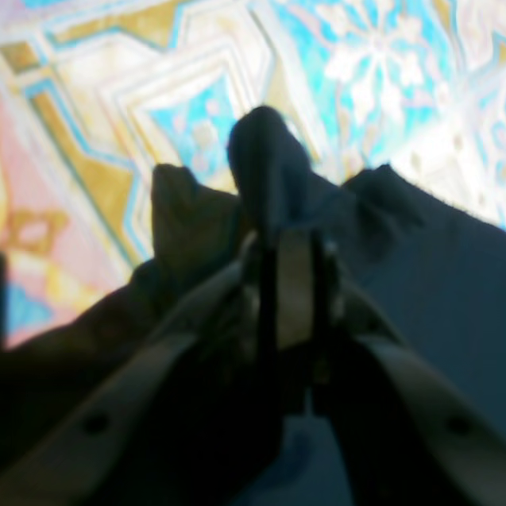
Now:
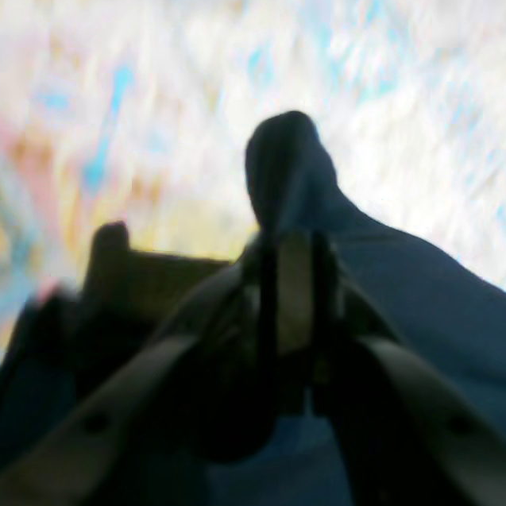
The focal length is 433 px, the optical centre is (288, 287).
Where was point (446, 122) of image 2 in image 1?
[491, 168]
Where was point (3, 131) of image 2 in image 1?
out of view
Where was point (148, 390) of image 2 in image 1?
on the gripper
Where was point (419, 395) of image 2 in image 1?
on the gripper
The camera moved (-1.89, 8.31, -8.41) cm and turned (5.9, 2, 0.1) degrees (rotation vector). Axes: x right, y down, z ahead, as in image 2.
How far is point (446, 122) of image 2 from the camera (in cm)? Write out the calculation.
In image 1: (491, 168)
Lens distortion: small
Corrected for the turn = (491, 168) rotated by (-5.9, -2, -0.1) degrees = (468, 216)
Shift in y = 216 − 122 = 94 px
Pixels from centre = 216 − 287 = -71 px
Depth = (focal length × move down − pixels from centre × move ahead) / shift = (433 × 8.31 − (-71) × (-8.41)) / 94 = (3598.23 − 597.11) / 94 = 3001.12 / 94 = 31.9 cm
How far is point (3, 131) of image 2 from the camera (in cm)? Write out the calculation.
In image 1: out of view, so can't triangulate
Estimated depth ≈ 15.8 cm
